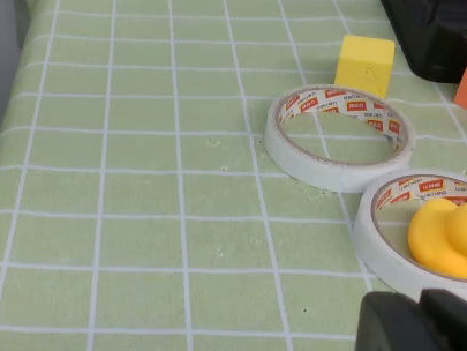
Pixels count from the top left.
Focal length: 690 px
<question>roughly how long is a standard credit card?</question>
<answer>about 8.6 cm</answer>
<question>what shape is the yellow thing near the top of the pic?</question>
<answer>cube-like block</answer>
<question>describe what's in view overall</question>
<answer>A green tiled surface with pale grout lines fills most of the view. White rolls of tape, a yellow block and a rounded yellow object sit toward the right, with part of an orange item at the right edge. Dark objects show at the top right and bottom right, and a grey one at the top left.</answer>
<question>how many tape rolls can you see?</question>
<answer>There are two tape rolls.</answer>
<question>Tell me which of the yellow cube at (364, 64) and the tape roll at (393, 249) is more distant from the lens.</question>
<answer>The yellow cube.</answer>
